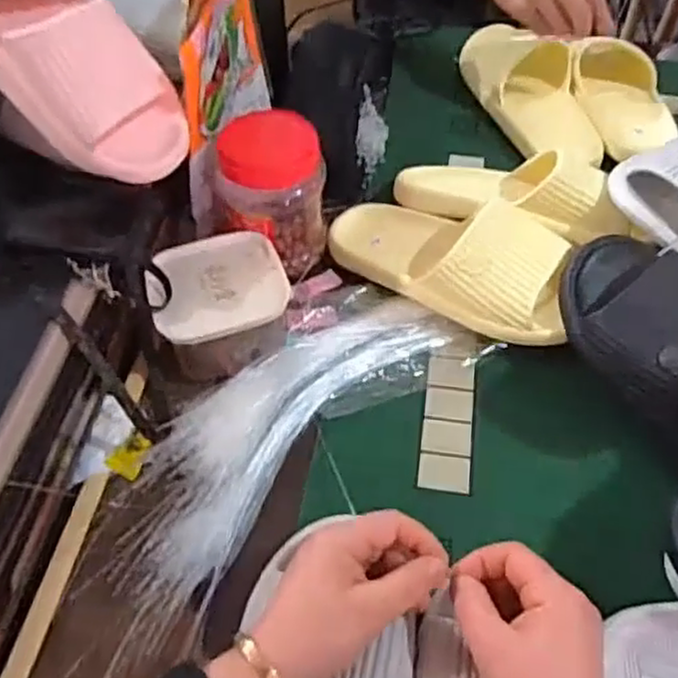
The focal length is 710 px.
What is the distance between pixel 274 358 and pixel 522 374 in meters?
0.202

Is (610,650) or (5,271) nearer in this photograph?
(610,650)

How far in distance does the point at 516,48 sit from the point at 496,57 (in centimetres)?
2.6

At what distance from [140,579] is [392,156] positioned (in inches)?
19.06

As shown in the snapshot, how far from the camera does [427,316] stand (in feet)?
2.067

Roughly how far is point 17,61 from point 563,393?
1.569ft

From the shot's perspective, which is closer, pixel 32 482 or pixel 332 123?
pixel 32 482

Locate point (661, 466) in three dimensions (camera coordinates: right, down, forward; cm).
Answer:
(23.2, 8.8, 51.4)

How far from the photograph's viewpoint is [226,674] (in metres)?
0.387

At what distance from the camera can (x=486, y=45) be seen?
2.780ft

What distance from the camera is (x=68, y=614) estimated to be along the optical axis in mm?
501

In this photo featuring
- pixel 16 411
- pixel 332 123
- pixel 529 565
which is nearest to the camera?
pixel 529 565

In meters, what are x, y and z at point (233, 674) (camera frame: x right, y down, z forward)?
(-0.054, 0.172, 0.388)

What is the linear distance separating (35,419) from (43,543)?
0.296 feet

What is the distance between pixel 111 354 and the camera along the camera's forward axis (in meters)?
0.573

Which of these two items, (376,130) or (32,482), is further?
(376,130)

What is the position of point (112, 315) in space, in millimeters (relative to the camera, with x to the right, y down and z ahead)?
(-176, -22, 560)

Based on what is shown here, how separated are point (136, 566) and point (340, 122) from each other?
0.459 meters

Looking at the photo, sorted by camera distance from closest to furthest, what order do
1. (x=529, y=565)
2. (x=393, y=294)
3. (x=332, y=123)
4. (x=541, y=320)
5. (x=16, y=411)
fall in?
(x=529, y=565)
(x=16, y=411)
(x=541, y=320)
(x=393, y=294)
(x=332, y=123)

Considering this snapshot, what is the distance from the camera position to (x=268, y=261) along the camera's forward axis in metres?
0.610

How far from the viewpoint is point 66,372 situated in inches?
20.03

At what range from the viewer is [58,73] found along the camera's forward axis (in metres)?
0.506

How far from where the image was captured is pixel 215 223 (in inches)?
26.72
